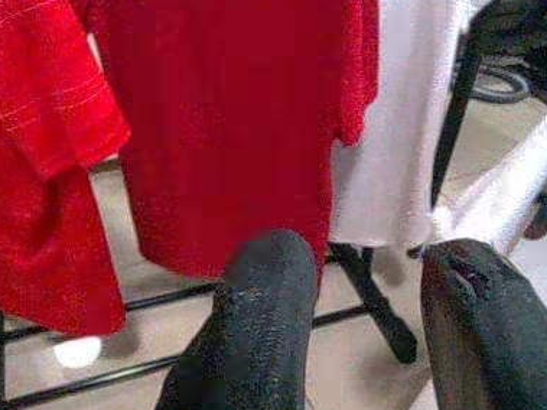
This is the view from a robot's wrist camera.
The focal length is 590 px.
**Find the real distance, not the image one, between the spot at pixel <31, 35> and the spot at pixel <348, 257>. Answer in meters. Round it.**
Roughly 0.76 meters.

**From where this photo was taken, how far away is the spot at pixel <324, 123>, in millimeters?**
Roughly 705 millimeters.

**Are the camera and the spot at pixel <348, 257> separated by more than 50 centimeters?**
yes

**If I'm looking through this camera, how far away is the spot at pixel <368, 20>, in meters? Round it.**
Looks like 0.65 meters.

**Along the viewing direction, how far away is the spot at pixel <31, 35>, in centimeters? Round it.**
54 centimeters.

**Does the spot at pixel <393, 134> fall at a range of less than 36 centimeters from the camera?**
no

